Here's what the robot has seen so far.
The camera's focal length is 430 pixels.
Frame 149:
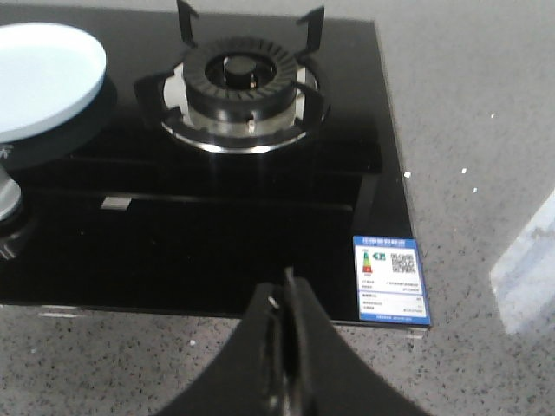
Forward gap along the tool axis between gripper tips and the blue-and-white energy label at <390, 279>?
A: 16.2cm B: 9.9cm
A

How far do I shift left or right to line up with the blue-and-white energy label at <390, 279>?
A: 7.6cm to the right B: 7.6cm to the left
A

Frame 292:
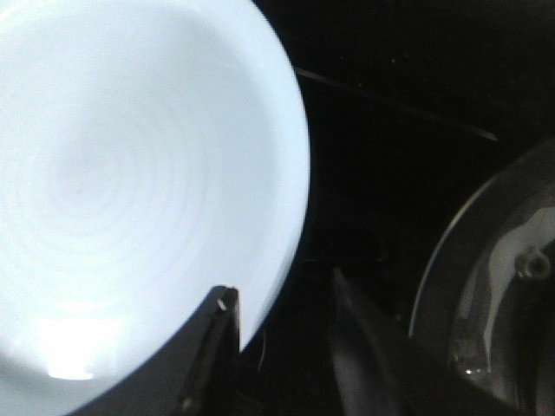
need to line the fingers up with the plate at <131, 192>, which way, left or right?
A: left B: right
A

